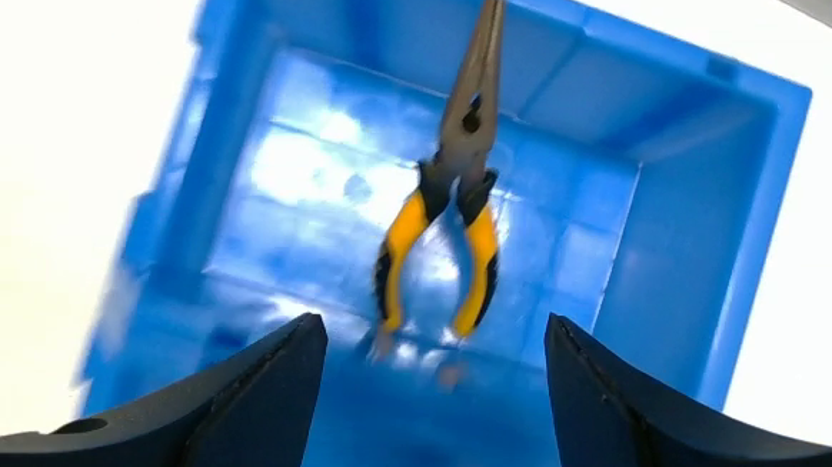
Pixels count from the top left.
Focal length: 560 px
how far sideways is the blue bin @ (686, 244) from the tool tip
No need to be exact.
10 centimetres right.
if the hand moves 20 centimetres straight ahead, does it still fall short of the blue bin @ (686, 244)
No.
